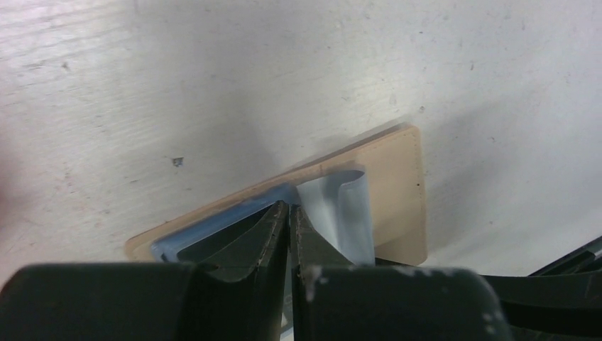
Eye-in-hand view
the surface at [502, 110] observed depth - 7.7 inches.
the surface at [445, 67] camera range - 6.6 inches.
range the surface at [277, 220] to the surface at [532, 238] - 10.6 inches.
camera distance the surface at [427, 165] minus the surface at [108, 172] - 2.5 inches.
